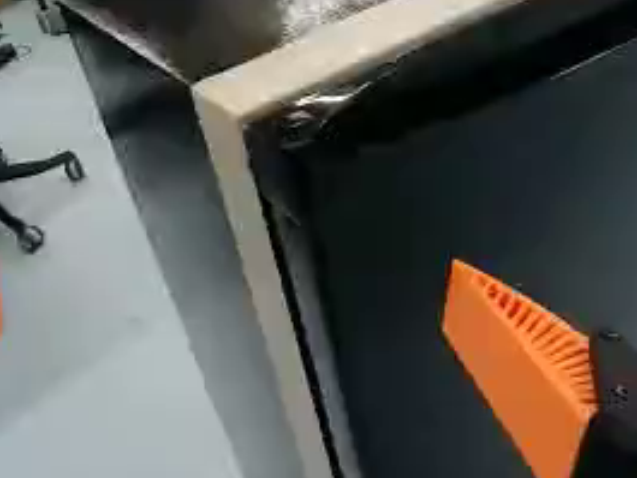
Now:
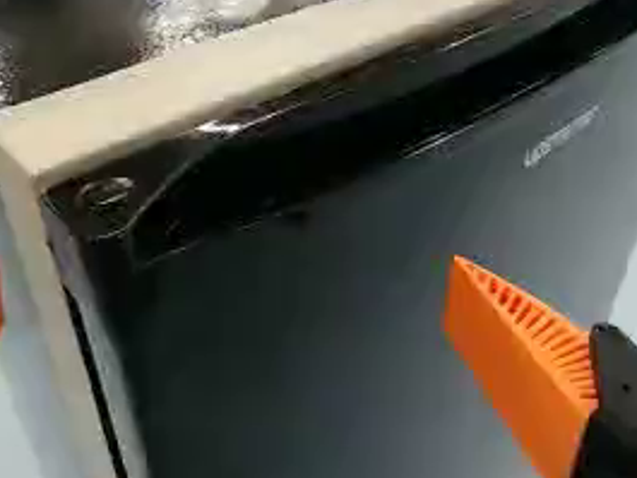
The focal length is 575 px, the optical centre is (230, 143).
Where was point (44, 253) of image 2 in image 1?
[244, 177]
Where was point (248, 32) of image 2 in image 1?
[385, 5]
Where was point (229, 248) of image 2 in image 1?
[383, 160]
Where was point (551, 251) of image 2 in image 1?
out of view
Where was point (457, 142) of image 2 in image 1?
[577, 77]
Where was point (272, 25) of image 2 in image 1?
out of view
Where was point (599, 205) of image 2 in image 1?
out of view
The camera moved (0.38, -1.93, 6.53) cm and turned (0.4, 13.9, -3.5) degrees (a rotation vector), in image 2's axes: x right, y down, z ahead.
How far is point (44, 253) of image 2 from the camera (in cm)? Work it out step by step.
Match in image 1: (244, 177)
Lens distortion: small
Corrected for the turn = (244, 177) rotated by (-0.4, -13.9, 3.5) degrees = (100, 178)
Parallax in y = 178 - 253 = -75 px
Pixels from centre = 178 - 143 = 35 px
Depth = (focal length × move down - pixels from centre × move ahead) / parallax = (575 × (-1.93) - 35 × 6.53) / (-75) = (-1109.75 - 228.55) / (-75) = -1338.3 / (-75) = 17.8 cm
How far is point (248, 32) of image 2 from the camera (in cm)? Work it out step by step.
Match in image 1: (385, 5)
Lens distortion: small
Corrected for the turn = (385, 5) rotated by (-0.4, -13.9, 3.5) degrees = (249, 19)
Parallax in y = 19 - 32 = -13 px
Pixels from centre = 19 - 143 = -124 px
Depth = (focal length × move down - pixels from centre × move ahead) / parallax = (575 × (-1.93) - (-124) × 6.53) / (-13) = (-1109.75 - (-809.72)) / (-13) = -300.03 / (-13) = 23.1 cm
